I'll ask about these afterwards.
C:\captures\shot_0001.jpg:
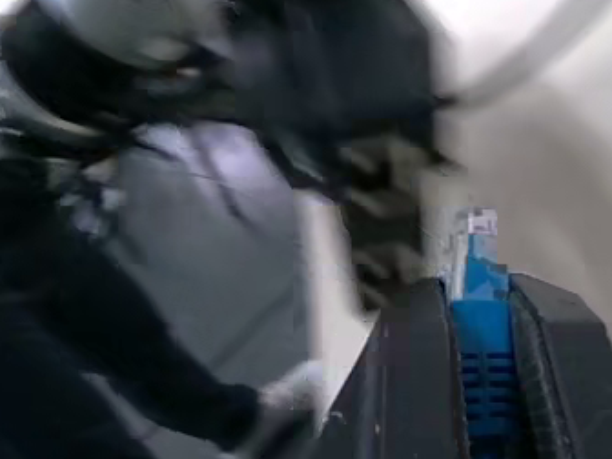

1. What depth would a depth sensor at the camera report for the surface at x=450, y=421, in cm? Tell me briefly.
Looks like 6.4 centimeters.
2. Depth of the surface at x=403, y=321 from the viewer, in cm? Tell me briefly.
About 7.6 centimeters.
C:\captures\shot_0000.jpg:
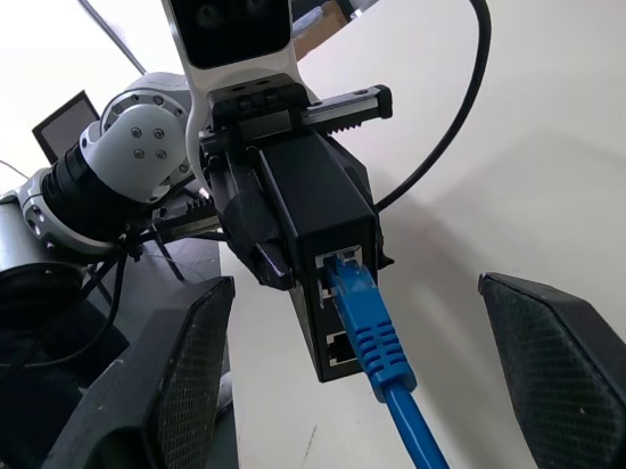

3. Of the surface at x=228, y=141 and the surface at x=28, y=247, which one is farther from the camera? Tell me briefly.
The surface at x=28, y=247, I'd say.
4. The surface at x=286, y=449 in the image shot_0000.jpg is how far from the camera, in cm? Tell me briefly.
21.4 centimeters from the camera.
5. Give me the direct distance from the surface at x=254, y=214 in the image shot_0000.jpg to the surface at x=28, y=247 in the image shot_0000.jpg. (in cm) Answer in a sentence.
I get 20.7 centimeters.
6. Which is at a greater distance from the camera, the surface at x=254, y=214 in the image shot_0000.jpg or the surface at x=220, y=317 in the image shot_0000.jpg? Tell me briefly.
The surface at x=254, y=214 in the image shot_0000.jpg, I'd say.
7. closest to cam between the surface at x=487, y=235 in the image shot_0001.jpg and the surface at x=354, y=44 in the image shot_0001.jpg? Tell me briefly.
Should be the surface at x=487, y=235 in the image shot_0001.jpg.
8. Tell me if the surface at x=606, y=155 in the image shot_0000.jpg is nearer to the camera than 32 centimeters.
yes
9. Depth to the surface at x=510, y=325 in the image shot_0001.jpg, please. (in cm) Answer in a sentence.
It's 8.2 centimeters away.
